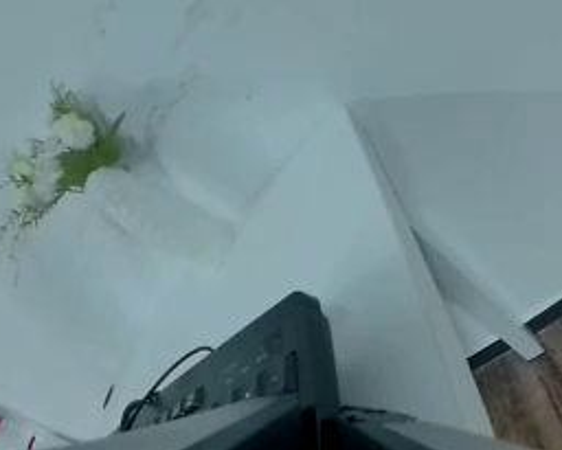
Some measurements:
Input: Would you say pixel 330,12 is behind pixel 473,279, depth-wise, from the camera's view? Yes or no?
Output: no
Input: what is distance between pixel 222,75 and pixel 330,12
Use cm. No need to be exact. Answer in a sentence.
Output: The distance is about 15 cm.
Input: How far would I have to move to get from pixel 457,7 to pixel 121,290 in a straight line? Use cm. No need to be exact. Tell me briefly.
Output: Around 72 cm, point to point.
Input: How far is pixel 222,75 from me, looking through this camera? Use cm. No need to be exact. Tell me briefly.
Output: 40 cm from the camera.
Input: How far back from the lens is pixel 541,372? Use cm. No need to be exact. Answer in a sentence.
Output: Pixel 541,372 sits about 75 cm away.
